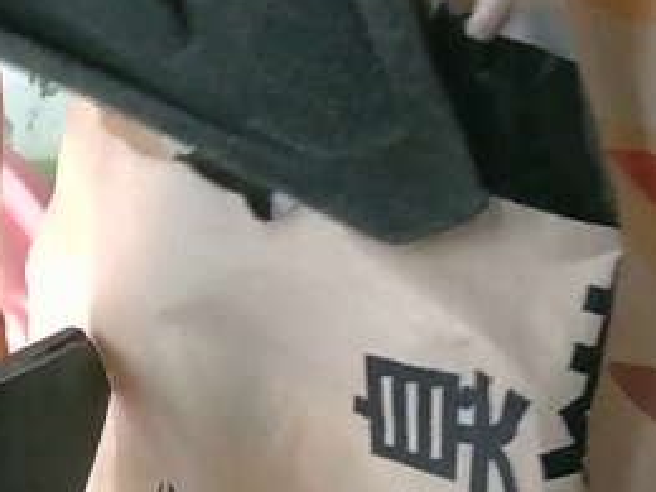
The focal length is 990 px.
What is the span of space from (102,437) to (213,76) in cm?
6.5

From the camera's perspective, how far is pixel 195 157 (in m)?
0.131

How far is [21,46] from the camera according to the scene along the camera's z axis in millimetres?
109

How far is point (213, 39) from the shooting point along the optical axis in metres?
0.106

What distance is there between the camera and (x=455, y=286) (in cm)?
11.2

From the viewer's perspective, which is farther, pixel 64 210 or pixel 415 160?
pixel 64 210

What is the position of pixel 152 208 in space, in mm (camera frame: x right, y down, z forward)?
(-23, -5, 134)

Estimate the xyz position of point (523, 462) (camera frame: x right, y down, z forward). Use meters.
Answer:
(0.022, 0.024, 0.110)

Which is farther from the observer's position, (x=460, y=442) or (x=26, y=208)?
(x=26, y=208)

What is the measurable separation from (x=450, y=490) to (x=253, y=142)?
0.046 meters

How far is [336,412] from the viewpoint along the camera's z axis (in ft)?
0.397

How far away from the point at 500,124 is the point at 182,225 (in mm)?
45

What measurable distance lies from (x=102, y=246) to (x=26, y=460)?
0.032 m

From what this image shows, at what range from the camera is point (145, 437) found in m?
0.141

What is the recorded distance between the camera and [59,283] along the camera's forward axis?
15.6 centimetres

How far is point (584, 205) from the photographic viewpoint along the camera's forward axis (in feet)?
0.351
